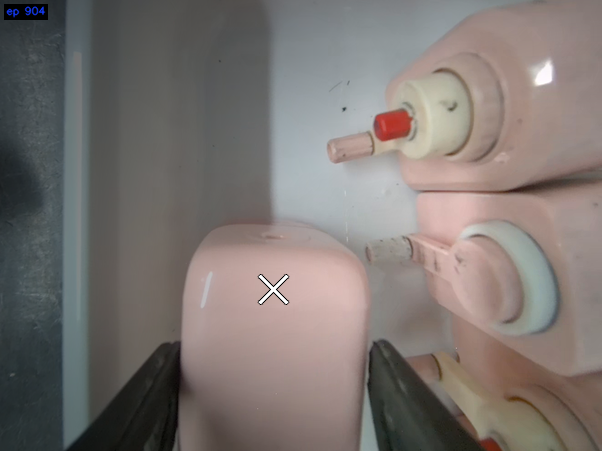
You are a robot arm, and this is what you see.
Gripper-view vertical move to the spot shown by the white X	up
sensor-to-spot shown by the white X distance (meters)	0.082
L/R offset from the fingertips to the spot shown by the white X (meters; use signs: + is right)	-0.001
